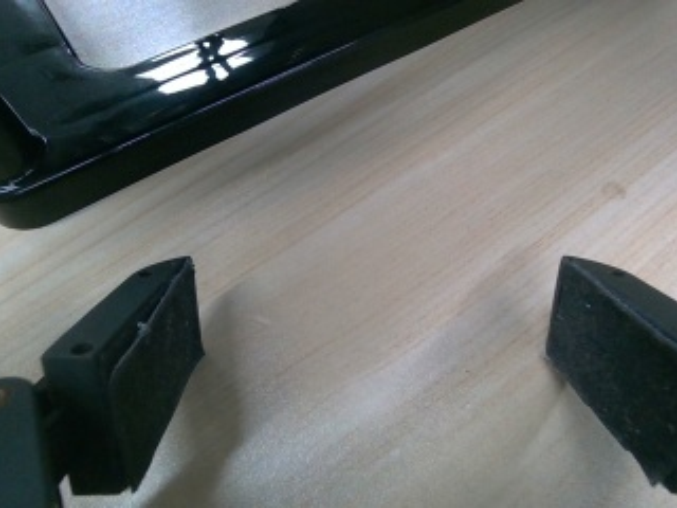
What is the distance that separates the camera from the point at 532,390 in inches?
3.91

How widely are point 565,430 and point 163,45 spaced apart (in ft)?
0.514

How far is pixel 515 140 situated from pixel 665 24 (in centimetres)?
8.4

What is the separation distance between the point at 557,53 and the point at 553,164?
48 mm

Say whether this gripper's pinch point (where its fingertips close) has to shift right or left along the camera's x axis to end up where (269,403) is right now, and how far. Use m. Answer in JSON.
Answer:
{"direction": "left", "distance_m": 0.022}

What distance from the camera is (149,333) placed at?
68 mm

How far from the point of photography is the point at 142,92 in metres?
0.123

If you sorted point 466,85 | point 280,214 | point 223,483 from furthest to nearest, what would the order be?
point 466,85, point 280,214, point 223,483

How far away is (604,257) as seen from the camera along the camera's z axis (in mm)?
116

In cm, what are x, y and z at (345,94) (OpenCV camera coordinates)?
(0.2, -4.9, 14.1)

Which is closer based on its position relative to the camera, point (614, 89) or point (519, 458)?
point (519, 458)

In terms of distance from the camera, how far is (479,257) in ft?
0.377

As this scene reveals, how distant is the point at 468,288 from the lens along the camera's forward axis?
0.111 m

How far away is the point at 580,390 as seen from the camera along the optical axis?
3.41 inches

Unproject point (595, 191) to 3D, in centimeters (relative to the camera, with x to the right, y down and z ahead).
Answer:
(7.0, -1.7, 12.5)

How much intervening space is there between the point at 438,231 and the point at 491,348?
0.104 ft

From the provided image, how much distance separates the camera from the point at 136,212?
0.119m

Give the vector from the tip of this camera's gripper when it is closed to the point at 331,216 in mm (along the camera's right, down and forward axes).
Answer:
(-10, -17, 6)

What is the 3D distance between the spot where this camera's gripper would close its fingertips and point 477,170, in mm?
46

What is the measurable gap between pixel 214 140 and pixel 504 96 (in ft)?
0.291

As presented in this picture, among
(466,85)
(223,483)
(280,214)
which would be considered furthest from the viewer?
(466,85)

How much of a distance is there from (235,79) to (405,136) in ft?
0.166

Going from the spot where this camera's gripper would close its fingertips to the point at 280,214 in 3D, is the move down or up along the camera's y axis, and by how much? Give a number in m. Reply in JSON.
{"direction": "up", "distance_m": 0.018}

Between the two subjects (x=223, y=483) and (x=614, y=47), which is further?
(x=614, y=47)

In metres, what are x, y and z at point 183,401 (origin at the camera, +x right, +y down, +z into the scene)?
(-0.033, 0.031, 0.097)

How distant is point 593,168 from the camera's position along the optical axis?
12.9 cm

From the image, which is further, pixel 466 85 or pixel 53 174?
pixel 466 85
